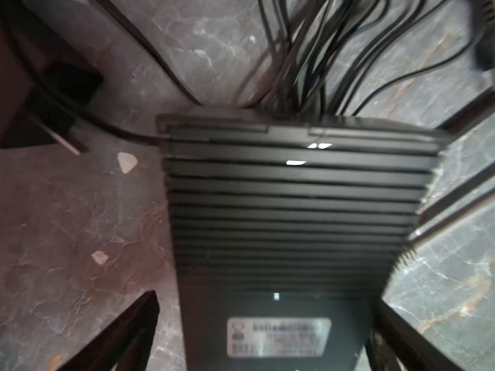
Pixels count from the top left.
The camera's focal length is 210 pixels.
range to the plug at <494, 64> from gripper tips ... 138 millimeters
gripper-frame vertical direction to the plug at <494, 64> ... up
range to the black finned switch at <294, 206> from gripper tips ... 61 millimeters
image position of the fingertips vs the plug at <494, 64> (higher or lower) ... lower
